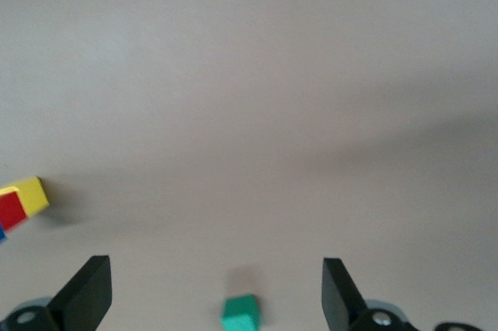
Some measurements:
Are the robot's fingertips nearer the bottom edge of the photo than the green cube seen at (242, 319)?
No.
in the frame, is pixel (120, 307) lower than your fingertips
Yes.
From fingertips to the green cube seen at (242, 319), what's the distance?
44.7 centimeters.
